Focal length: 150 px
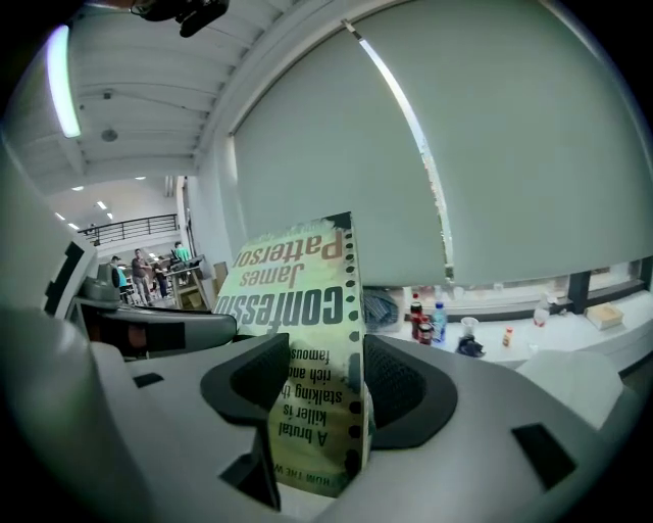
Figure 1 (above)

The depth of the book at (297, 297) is 13.2 cm.
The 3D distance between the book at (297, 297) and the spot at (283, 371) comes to 6.0 cm.
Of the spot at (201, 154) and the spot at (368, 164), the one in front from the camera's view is the spot at (368, 164).
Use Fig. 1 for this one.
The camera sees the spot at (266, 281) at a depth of 15.1 cm.
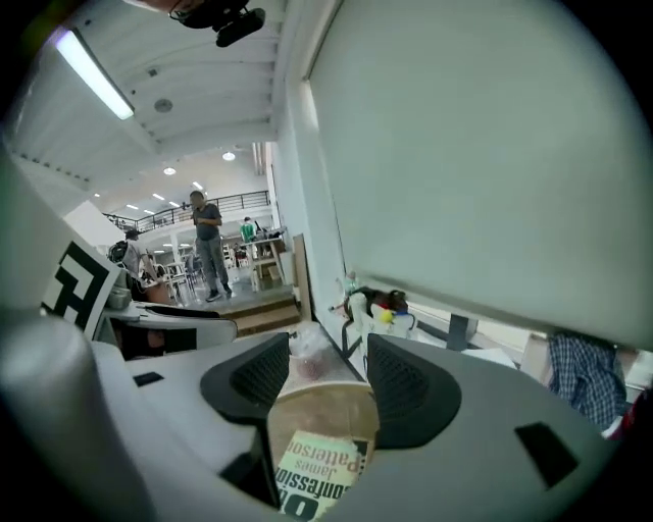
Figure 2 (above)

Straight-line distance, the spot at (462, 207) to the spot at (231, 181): 771.0 cm.
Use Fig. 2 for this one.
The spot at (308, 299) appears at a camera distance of 162.7 cm.
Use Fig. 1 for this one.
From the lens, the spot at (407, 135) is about 54.1 cm away.
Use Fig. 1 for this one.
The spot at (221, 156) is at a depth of 141.2 cm.
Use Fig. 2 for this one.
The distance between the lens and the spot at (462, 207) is 34.3 cm.
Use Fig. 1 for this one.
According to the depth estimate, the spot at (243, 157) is 138.1 cm from the camera.
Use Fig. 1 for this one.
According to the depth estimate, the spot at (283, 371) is 9.6 cm from the camera.
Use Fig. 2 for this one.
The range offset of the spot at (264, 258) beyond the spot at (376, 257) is 154.3 cm.
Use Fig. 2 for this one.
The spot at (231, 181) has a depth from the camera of 571.7 cm.
